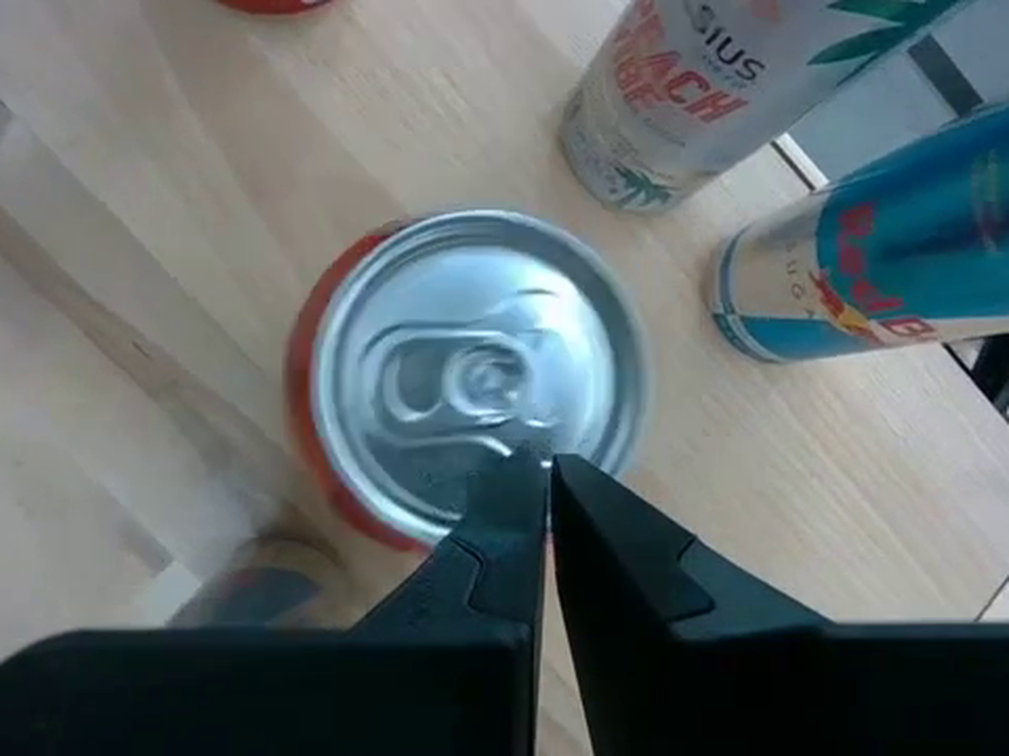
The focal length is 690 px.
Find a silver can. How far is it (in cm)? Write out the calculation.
Pixel: (480, 360)
Opposite edges: (313, 424), (628, 304)
Size in the image = √((628 − 313)² + (424 − 304)²) = 337 px
Actual size ≈ 6.3 cm
Distance from the camera = focal length × actual size ÷ size in the image = 690 × 6.3 ÷ 337 = 12.9 cm
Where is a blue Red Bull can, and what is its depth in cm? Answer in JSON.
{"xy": [993, 232], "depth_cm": 13.6}
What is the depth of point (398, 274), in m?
0.126
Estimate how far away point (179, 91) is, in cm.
22.0
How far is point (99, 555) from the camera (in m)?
0.247
